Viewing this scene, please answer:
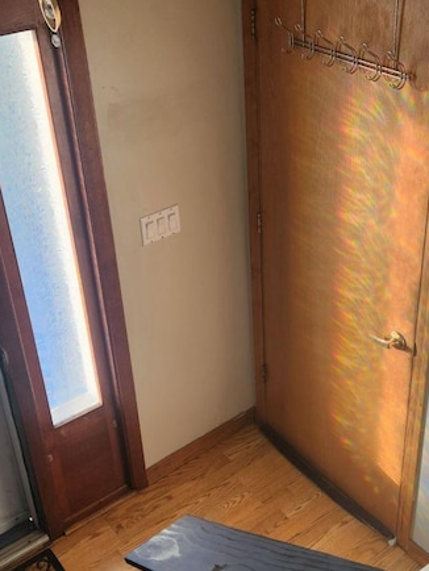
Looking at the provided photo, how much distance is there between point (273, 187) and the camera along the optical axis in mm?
2692

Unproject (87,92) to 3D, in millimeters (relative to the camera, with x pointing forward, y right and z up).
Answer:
(2289, -393, 603)

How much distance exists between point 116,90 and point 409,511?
1810 mm

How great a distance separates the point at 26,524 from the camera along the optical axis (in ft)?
9.64

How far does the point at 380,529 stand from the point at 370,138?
1553 mm

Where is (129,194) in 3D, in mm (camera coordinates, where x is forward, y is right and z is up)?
(2535, -290, 317)

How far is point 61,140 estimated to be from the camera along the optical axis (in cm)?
234

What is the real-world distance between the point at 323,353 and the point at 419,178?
0.94 metres

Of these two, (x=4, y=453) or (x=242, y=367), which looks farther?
(x=242, y=367)

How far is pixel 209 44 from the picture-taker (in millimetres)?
2488

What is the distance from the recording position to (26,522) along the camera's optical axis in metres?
2.94

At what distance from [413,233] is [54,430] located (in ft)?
4.89

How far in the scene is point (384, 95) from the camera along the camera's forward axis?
208 centimetres

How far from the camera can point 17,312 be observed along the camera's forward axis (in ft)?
8.09

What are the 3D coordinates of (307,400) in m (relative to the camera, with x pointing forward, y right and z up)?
(3.01, 0.39, -0.47)

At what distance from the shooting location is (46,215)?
2450 mm

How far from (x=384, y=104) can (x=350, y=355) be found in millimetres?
969

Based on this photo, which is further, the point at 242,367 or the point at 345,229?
the point at 242,367

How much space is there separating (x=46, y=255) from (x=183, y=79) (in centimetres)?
76

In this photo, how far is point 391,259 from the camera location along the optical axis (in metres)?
2.29
